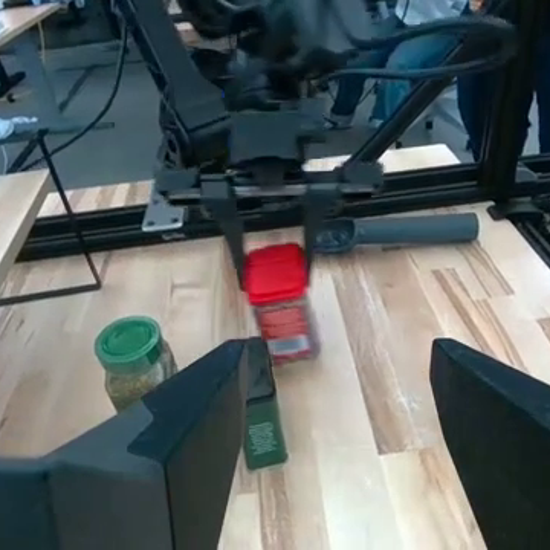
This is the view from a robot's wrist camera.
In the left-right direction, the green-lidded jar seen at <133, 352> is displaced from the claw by 0.123 m to the left.
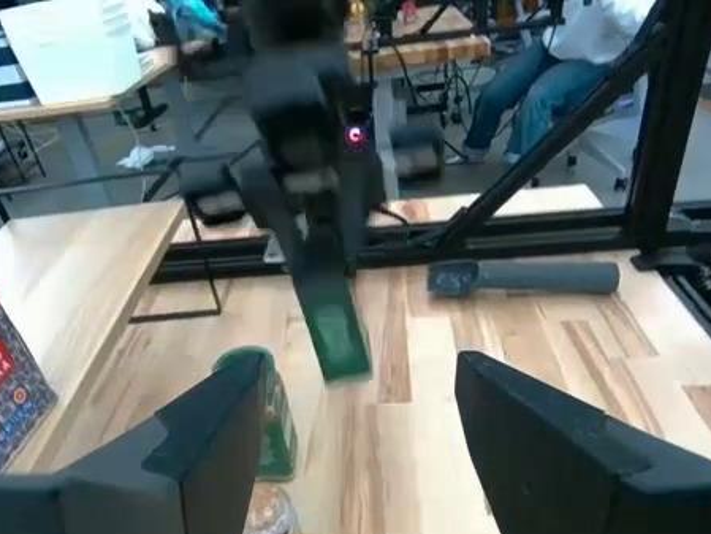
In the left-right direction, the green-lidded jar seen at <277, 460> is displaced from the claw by 0.044 m to the left.
